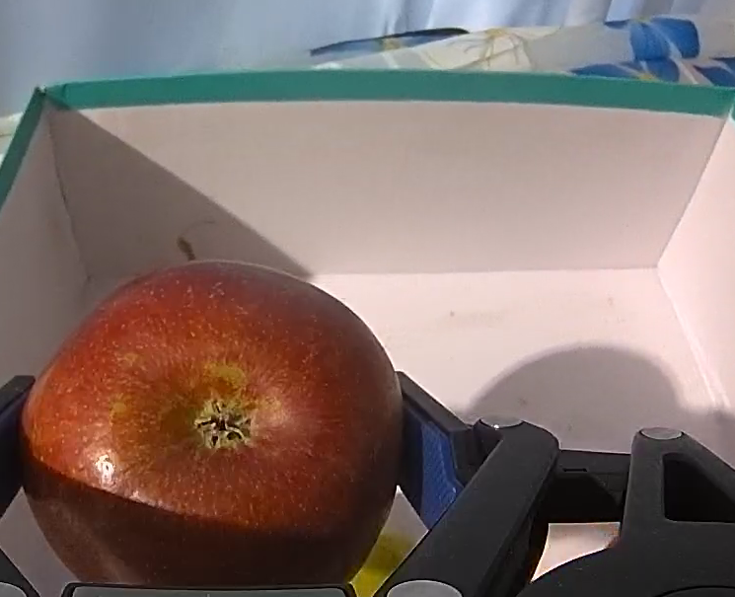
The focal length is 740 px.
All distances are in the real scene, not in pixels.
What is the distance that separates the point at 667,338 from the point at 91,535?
0.942 feet

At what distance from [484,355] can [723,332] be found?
0.109m

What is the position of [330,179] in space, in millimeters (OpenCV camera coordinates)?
(-14, -46, 283)

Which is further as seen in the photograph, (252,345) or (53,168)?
(53,168)

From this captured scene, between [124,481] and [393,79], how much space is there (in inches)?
7.49

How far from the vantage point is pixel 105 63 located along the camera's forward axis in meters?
0.399

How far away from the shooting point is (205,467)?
0.335 ft

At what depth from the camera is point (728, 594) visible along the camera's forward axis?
66 mm

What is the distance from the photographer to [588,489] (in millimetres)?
97

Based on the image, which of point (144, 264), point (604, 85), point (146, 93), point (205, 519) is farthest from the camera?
point (144, 264)

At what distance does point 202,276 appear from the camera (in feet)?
0.386

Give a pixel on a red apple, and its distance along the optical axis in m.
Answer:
(212, 424), 0.105 m

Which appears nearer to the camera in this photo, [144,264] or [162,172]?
[162,172]

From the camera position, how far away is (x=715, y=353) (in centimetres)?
30.6

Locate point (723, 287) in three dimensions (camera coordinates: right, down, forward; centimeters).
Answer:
(15.8, 0.0, 29.9)

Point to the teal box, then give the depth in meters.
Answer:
(390,94), 0.257 meters

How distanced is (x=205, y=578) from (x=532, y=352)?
0.760 feet

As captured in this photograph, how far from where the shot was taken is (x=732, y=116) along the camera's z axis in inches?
10.87

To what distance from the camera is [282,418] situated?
0.351 ft
